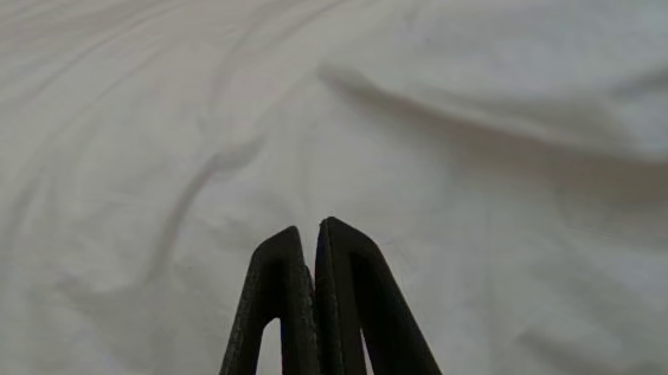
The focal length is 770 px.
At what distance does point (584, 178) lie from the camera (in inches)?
16.73

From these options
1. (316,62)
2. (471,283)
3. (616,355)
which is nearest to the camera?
(616,355)

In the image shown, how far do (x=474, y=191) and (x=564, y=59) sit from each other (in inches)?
3.79

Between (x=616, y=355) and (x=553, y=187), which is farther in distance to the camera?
(x=553, y=187)

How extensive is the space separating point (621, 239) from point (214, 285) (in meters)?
0.213

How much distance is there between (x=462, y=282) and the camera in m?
0.434

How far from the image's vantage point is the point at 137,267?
42.5 centimetres

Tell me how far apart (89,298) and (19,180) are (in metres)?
0.090

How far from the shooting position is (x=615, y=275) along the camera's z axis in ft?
1.287

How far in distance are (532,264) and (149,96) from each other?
251 mm

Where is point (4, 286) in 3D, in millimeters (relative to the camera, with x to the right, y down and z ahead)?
(-189, 56, 420)

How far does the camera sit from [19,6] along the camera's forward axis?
26.85 inches

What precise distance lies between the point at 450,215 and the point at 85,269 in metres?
0.208

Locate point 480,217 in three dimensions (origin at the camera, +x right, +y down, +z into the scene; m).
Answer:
(0.081, 0.018, 0.443)

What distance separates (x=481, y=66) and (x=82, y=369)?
11.67 inches

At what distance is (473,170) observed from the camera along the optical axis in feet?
1.485

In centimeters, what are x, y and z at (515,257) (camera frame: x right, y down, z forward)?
(9.9, 3.9, 43.0)

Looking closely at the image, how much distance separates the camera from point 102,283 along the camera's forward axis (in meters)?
0.418

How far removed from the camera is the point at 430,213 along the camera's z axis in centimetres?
44.5

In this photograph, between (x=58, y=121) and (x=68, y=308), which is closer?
(x=68, y=308)

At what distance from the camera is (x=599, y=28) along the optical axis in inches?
18.65

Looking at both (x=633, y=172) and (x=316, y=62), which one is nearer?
(x=633, y=172)

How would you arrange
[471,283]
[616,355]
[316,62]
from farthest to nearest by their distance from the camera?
[316,62]
[471,283]
[616,355]
